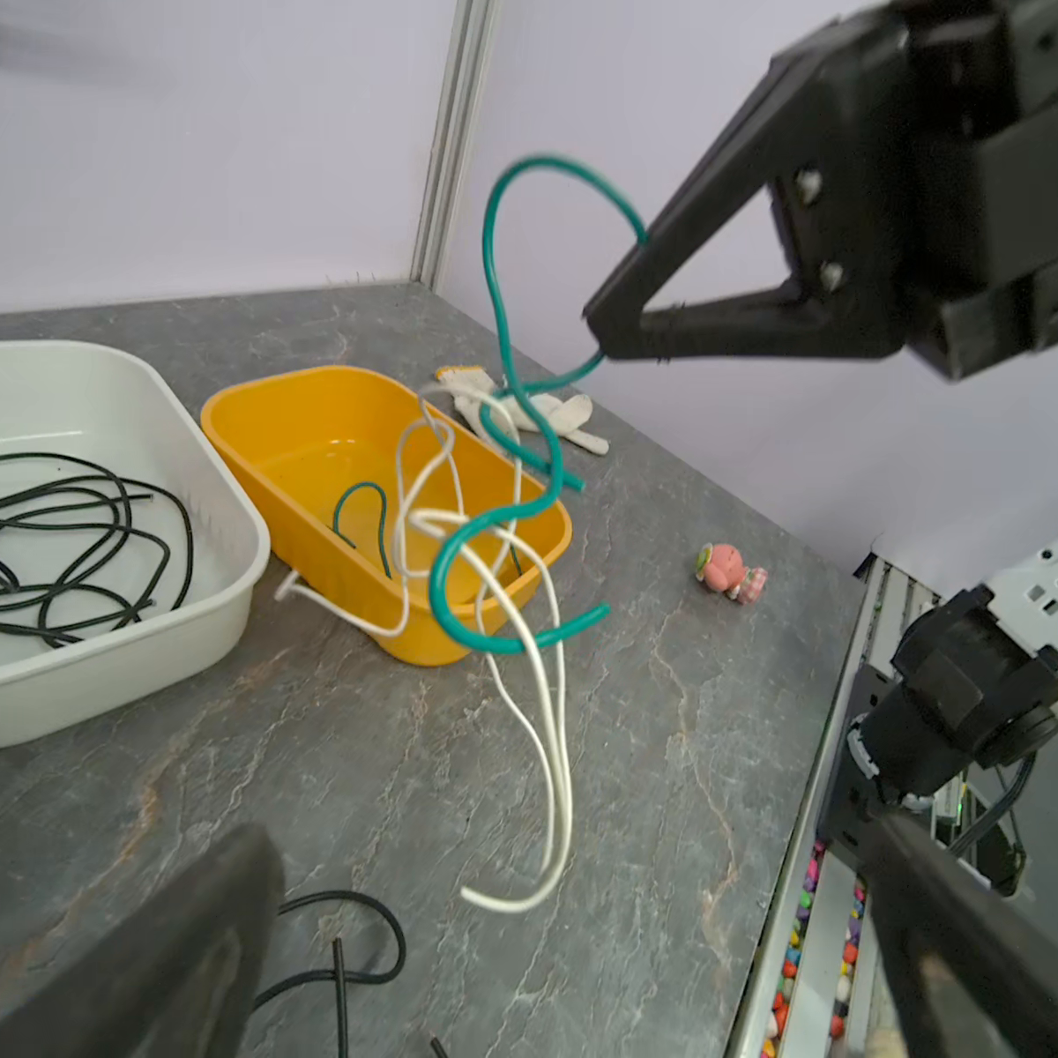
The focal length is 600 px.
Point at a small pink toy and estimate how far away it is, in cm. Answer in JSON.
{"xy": [722, 570], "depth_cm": 52.3}
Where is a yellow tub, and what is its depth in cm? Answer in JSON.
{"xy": [305, 431], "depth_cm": 48.0}
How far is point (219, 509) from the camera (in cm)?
35.7
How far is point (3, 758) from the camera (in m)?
0.27
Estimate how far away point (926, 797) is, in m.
0.42
